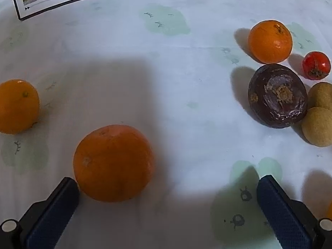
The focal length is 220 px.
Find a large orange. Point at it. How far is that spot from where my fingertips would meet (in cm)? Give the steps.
Where the fingertips would meet: pixel (166, 173), depth ~ 13.1 cm
Large orange: pixel (112, 163), depth ~ 8.9 cm
Ahead = object depth - fingertip depth = 8.9 - 13.1 = -4.2 cm
Right of the fingertips ~ -2.2 cm
Down from the fingertips ~ -1.5 cm
Total distance = sqrt(ahead**2 + right**2 + down**2) = sqrt((-4.2)**2 + (-2.2)**2 + (-1.5)**2) = 5.0 cm
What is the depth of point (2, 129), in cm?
11.6
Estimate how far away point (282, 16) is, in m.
0.22
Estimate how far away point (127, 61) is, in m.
0.17
